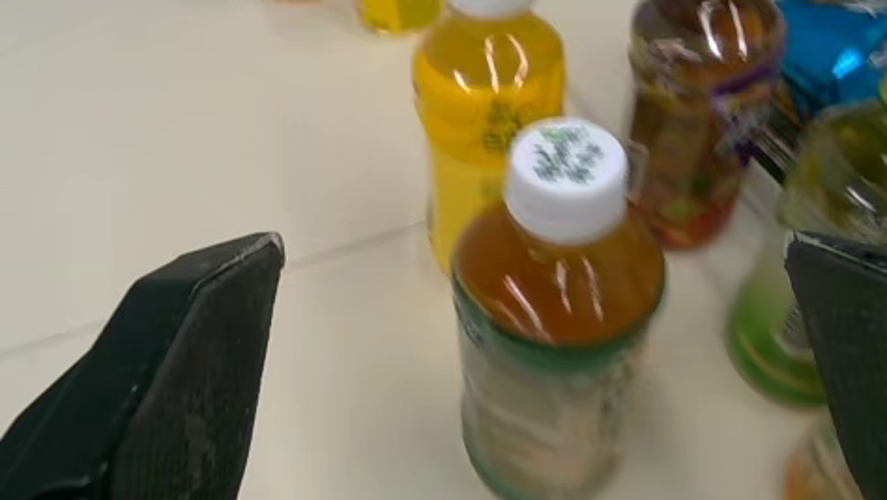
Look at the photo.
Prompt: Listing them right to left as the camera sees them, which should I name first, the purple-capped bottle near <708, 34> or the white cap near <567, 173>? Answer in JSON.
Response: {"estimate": "the purple-capped bottle"}

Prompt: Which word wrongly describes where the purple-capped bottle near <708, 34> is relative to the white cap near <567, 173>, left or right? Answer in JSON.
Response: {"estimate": "left"}

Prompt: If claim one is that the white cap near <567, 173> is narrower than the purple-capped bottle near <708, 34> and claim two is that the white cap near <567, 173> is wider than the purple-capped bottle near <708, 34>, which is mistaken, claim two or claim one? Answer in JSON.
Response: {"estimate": "claim two"}

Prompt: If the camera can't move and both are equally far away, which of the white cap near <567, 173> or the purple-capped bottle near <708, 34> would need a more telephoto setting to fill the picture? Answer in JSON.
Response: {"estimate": "the white cap"}

